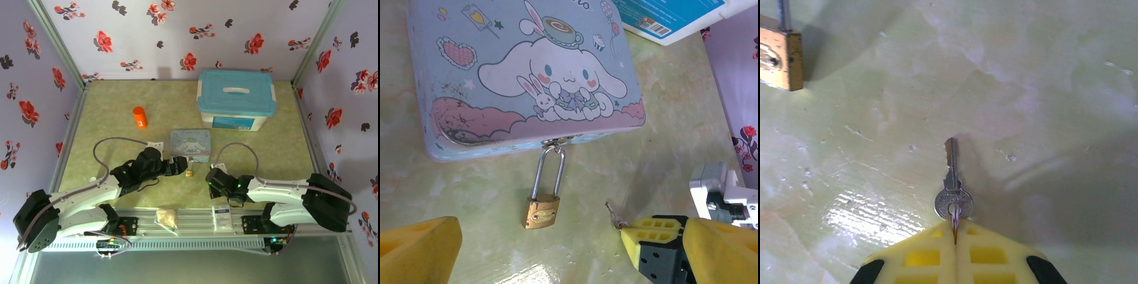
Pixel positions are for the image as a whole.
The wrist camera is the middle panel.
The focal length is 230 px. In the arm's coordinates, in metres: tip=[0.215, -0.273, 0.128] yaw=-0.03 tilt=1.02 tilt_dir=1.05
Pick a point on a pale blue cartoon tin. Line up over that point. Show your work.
Pale blue cartoon tin: at (468, 89)
Where the gripper would land: (482, 216)
Offset right in the image: about -0.040 m
Offset up in the image: about 0.063 m
Image right, in the arm's axes = (cos(yaw), sin(yaw)) = (cos(-0.03), sin(-0.03)) = (1.000, -0.030)
Image up, in the arm's axes = (-sin(yaw), cos(yaw)) = (0.030, 1.000)
Move = offset right * image right + offset up * image up = -0.040 * (1.000, -0.030) + 0.063 * (0.030, 1.000) = (-0.038, 0.064) m
Goal = tip + move = (0.215, -0.273) + (-0.038, 0.064) = (0.177, -0.209) m
Length of the move = sqrt((-0.038)^2 + 0.064^2) = 0.074 m
Lined up before the move (within 0.02 m)? 0.074 >= 0.02, so no
